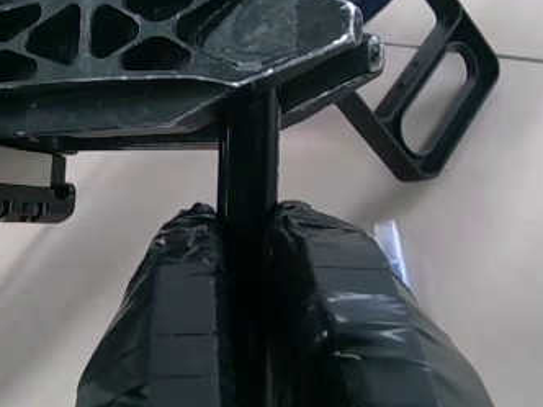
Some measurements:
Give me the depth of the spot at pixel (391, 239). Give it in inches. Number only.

9.5

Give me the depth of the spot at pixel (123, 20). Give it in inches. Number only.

3.5

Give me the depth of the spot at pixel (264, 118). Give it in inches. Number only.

3.5

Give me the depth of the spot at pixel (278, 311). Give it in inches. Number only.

3.1

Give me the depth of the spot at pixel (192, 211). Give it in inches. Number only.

3.8

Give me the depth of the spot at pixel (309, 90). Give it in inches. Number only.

3.7

